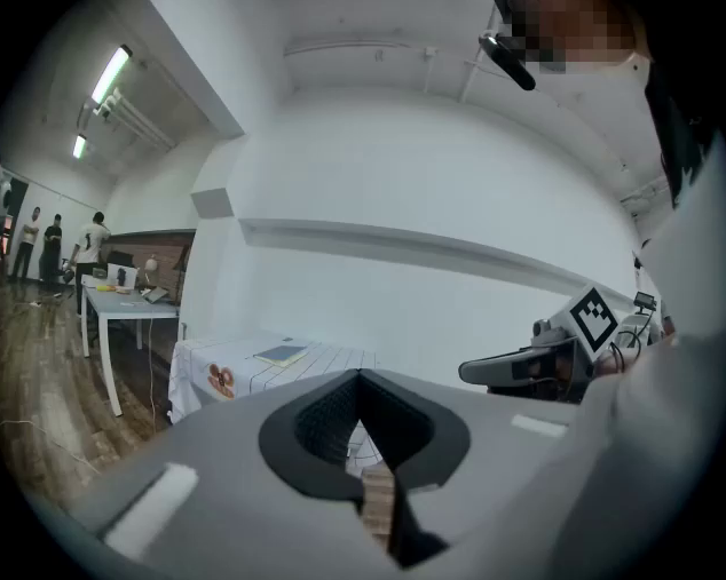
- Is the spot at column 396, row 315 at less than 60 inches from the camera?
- Yes
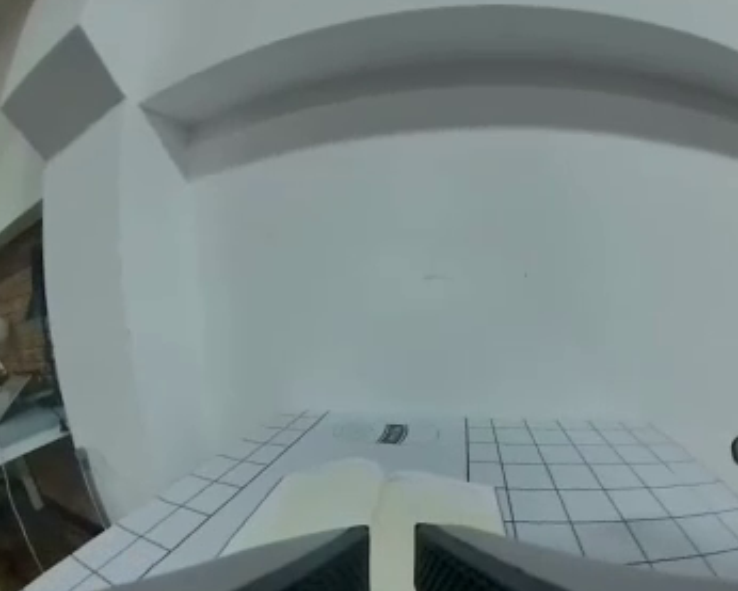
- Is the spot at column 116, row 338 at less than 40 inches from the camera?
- Yes
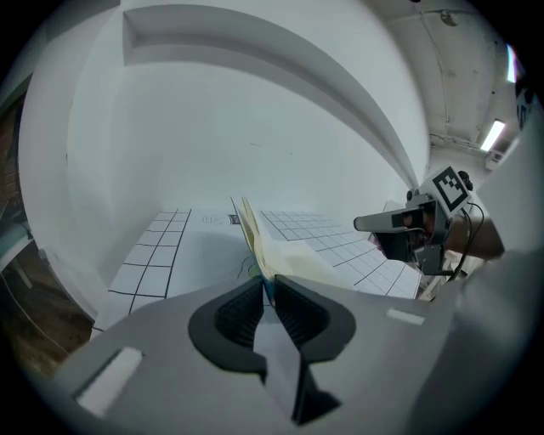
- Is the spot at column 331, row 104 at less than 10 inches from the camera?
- No
